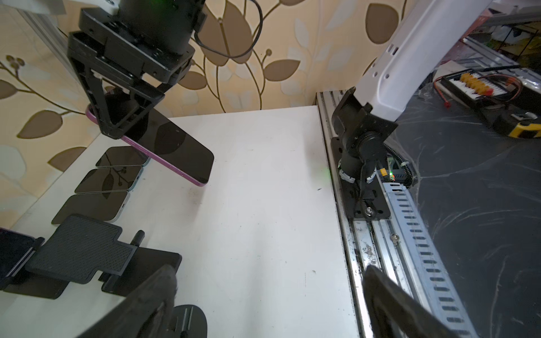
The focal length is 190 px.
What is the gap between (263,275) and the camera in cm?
29.4

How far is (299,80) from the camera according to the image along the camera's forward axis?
585 mm

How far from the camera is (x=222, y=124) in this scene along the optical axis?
558 mm

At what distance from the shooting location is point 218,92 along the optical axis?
62.9 cm

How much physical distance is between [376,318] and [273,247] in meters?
0.248

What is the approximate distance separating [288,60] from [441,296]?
22.35 inches

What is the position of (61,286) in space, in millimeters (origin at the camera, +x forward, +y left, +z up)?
(316, 351, -185)

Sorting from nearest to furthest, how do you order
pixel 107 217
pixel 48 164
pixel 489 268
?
pixel 489 268 → pixel 107 217 → pixel 48 164

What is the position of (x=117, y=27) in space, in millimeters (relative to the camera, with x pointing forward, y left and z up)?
(150, 122, 105)

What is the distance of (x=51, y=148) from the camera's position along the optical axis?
0.522 metres

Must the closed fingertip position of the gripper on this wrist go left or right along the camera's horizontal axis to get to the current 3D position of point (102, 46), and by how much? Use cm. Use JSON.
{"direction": "left", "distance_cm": 13.1}

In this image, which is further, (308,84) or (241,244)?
(308,84)

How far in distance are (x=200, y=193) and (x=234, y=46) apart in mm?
394

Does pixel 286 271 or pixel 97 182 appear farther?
pixel 97 182

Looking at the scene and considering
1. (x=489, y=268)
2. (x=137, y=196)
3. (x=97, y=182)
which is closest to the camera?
(x=489, y=268)

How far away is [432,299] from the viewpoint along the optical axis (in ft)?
0.810

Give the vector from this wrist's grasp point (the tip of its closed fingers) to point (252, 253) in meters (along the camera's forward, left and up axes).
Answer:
(0.223, 0.028, -0.083)

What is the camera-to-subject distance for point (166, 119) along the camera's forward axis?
0.262 meters

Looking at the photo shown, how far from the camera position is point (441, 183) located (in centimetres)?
34.8

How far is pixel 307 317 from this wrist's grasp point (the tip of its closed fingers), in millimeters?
218

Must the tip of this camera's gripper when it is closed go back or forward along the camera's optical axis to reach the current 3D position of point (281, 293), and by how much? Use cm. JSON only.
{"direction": "forward", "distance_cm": 18.2}

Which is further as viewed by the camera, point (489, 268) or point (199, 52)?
point (199, 52)

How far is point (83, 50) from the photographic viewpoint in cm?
14.3

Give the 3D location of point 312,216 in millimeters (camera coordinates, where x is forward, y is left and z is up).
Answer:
(345, -78, -82)

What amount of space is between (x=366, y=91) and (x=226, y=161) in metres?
0.326

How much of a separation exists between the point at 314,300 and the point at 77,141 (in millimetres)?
773

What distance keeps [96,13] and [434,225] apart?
0.473 m
